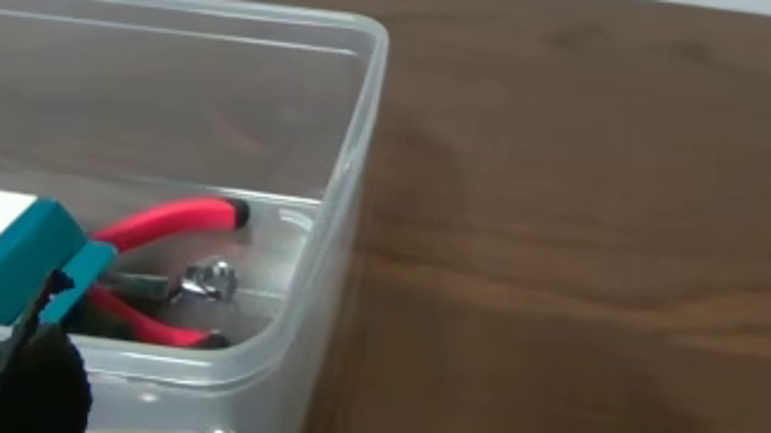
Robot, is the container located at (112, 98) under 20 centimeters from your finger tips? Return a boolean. false
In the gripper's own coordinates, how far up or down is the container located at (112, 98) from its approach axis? down 7.1 centimeters
